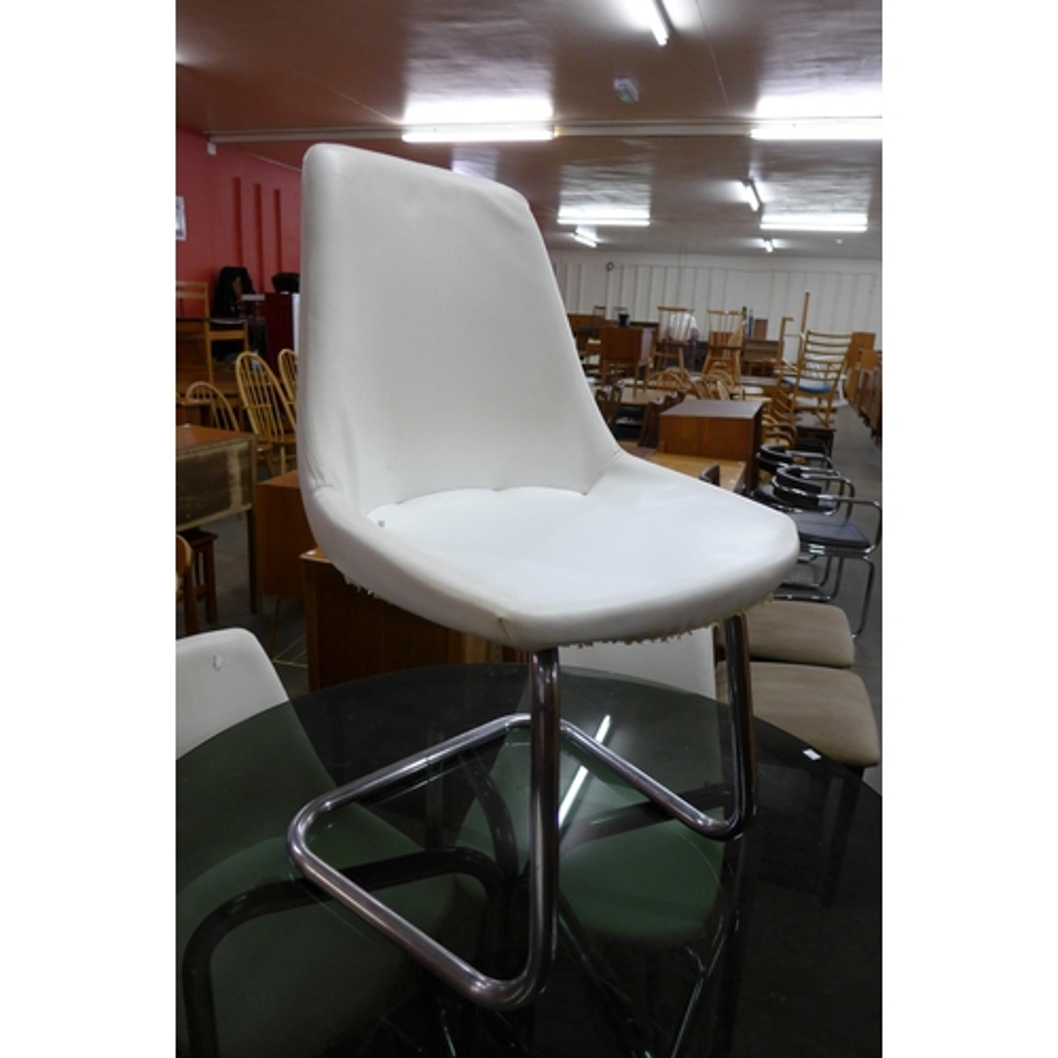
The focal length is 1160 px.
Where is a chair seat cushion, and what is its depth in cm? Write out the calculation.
Position in the image: (566, 557)
Edges: (329, 553), (794, 557)
Apparent size = sqrt((794 - 329)^2 + (557 - 553)^2) = 465 px
Actual size ≈ 43.7 cm
Depth = focal length * actual size / apparent size = 1160 * 43.7 / 465 = 109.0 cm
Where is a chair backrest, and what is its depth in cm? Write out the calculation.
Position in the image: (443, 339)
Edges: (345, 149), (502, 487)
Apparent size = sqrt((502 - 345)^2 + (487 - 149)^2) = 373 px
Actual size ≈ 43.2 cm
Depth = focal length * actual size / apparent size = 1160 * 43.2 / 373 = 134.3 cm
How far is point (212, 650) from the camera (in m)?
1.535
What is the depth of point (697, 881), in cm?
126.3
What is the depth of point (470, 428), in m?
1.389
